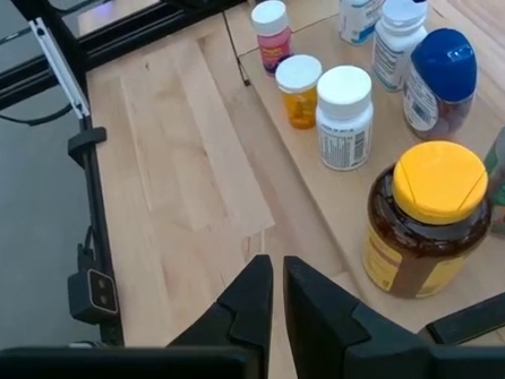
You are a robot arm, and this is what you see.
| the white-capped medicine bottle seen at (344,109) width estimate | 4.7 centimetres |
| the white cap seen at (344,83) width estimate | 4.2 centimetres |
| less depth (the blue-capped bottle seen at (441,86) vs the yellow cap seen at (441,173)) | the yellow cap |
